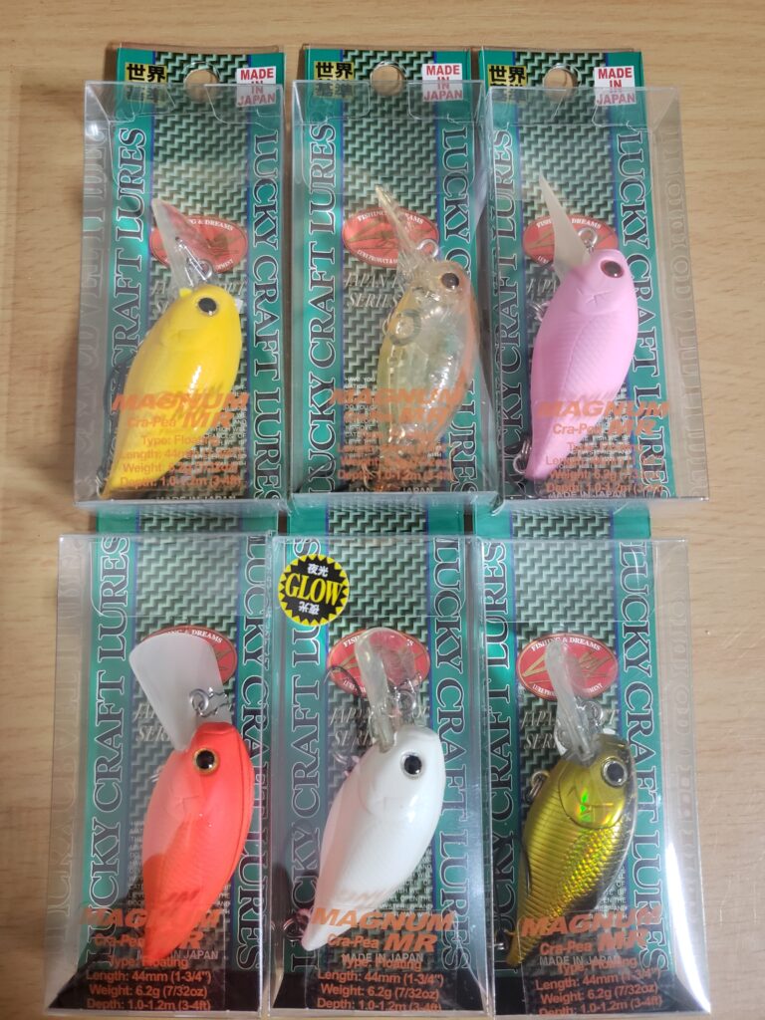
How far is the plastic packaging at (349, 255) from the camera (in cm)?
14.5
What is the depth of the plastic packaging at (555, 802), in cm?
13.7
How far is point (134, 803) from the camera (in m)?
0.130
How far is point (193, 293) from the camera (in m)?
0.136
